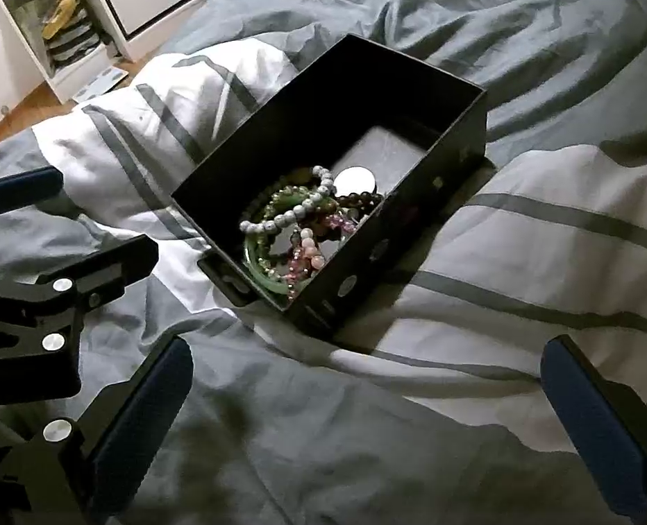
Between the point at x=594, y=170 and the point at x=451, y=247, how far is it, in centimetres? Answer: 9.1
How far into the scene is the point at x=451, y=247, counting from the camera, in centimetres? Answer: 22.9
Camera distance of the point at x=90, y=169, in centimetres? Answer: 26.5
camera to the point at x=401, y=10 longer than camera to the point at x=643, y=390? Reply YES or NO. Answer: YES
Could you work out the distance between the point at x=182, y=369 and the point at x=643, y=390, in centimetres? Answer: 22.8
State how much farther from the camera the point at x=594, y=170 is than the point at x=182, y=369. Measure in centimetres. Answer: 8.1
